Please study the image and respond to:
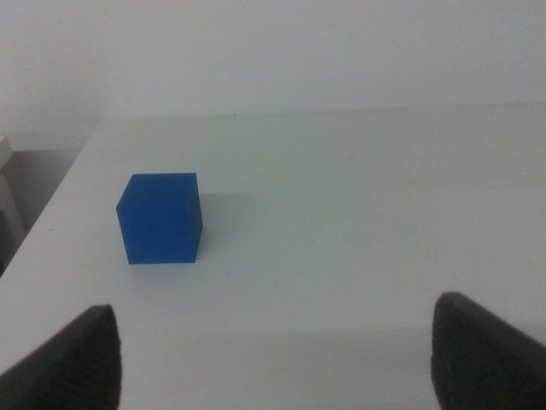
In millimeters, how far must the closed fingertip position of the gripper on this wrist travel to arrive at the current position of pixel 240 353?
204

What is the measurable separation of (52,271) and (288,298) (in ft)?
0.59

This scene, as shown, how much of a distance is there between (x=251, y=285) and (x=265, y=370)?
0.254 ft

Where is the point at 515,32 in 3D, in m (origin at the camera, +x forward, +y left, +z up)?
(0.585, -0.272, 0.193)

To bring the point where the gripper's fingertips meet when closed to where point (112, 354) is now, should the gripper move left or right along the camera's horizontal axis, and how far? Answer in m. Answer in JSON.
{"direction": "left", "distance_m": 0.037}

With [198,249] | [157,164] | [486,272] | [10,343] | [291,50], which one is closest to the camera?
[10,343]

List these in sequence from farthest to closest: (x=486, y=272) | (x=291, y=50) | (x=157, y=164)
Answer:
(x=291, y=50) → (x=157, y=164) → (x=486, y=272)

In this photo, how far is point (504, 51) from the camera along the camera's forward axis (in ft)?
1.96

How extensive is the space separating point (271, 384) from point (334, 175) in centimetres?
25.1

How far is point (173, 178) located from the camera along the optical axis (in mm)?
391

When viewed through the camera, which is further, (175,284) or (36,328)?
(175,284)

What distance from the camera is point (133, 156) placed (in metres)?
0.56

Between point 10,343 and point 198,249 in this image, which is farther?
point 198,249

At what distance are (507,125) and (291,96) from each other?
9.69 inches

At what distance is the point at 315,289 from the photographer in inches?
14.19

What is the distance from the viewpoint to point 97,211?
1.511 ft

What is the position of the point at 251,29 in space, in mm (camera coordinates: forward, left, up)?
(577, 24, 197)

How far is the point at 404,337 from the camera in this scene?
321 millimetres

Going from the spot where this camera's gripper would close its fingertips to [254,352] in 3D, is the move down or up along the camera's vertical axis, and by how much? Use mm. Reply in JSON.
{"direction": "down", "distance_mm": 59}

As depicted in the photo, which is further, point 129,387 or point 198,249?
point 198,249

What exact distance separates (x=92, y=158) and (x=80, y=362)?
1.615 feet

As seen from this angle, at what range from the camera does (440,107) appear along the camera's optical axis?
629mm

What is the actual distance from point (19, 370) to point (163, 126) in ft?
1.83

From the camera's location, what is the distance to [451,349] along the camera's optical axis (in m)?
0.11

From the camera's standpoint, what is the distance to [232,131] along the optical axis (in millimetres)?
601

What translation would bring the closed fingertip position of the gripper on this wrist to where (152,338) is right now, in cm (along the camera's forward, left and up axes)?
(20.7, 7.8, -5.4)

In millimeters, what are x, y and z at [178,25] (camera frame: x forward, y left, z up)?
(574, 106, 200)
